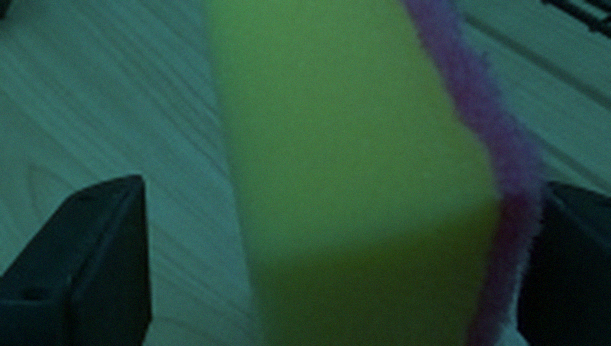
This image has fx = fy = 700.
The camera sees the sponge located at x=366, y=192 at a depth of 67mm.
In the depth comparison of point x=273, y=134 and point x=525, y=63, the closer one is point x=273, y=134.
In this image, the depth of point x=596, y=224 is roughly 90mm.
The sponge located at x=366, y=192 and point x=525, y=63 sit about 193mm from each other.
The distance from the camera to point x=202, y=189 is 213mm.
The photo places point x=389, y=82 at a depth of 77mm.
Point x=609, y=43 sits 248mm from the camera.
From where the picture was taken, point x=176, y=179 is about 217mm away.
